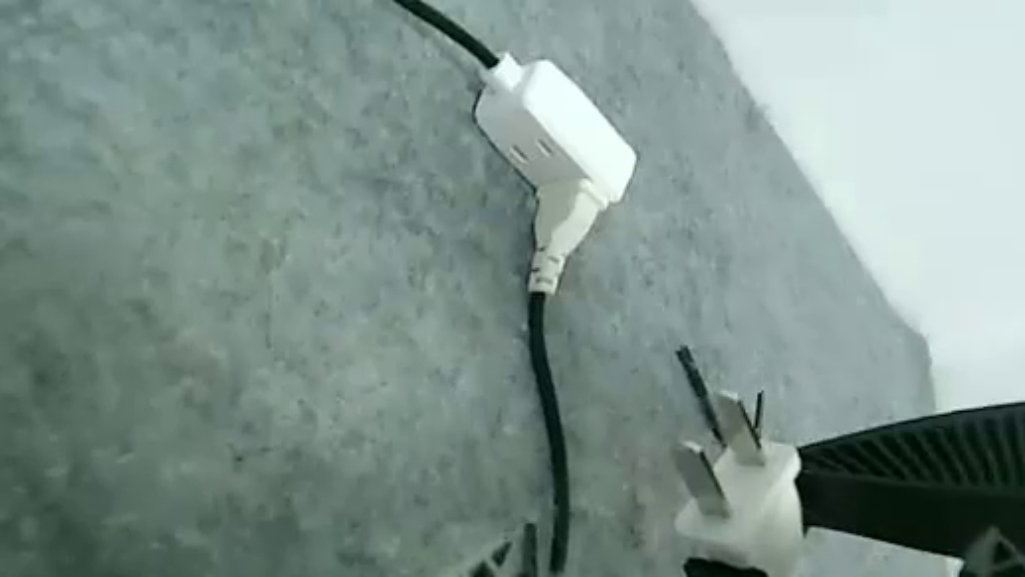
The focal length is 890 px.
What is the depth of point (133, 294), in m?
0.170
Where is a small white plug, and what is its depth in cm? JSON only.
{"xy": [742, 510], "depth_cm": 15.6}
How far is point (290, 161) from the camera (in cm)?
20.8
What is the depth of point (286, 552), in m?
0.185
